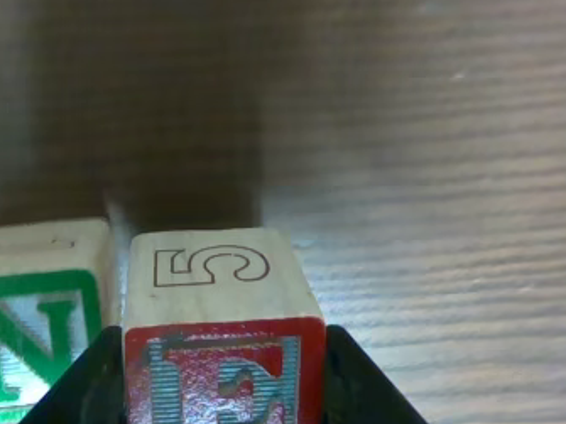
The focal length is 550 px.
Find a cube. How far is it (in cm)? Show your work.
Pixel: (222, 316)
Edge pixels: (124, 348), (323, 348)
Span in the image = 323 − 124 = 199 px
Physical span ≈ 2.9 cm
Depth = focal length × physical span / span in the image = 550 × 2.9 / 199 = 8.0 cm
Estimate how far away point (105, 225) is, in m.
0.124
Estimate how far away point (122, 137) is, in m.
0.123
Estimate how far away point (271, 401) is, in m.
0.083
